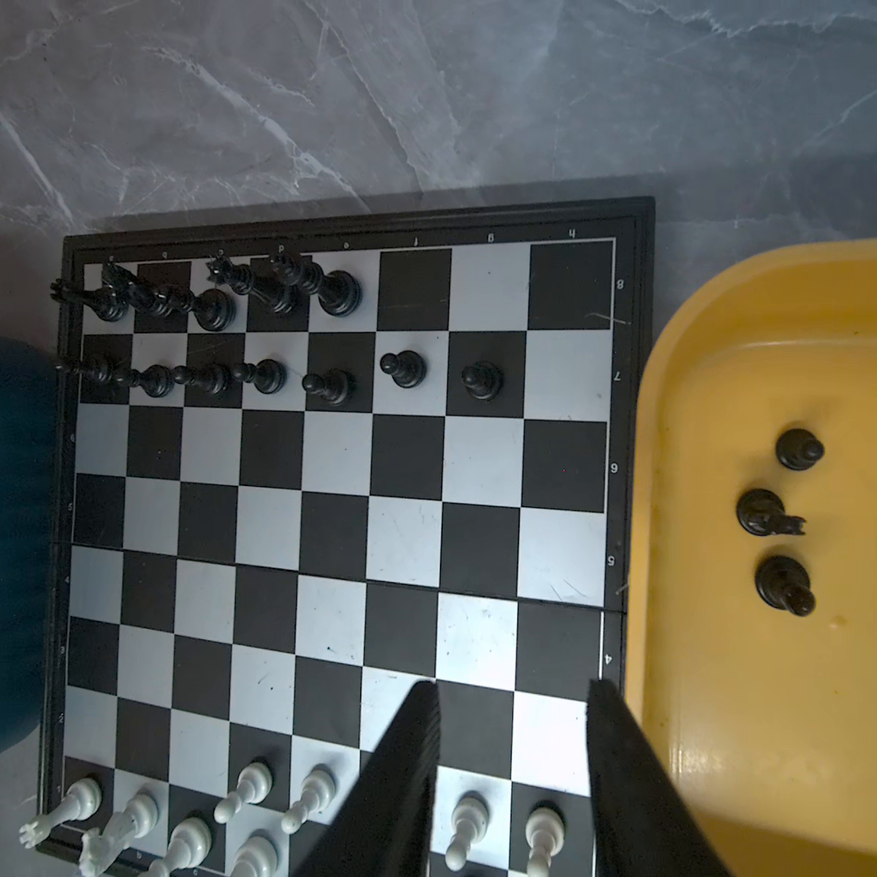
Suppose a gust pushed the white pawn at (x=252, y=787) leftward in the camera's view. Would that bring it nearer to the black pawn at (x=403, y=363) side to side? no
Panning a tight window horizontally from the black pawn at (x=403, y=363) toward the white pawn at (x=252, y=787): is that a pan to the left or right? left
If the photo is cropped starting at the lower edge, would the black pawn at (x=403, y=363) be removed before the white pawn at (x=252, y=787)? no
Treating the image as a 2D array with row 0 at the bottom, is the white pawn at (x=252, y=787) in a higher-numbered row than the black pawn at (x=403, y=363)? no
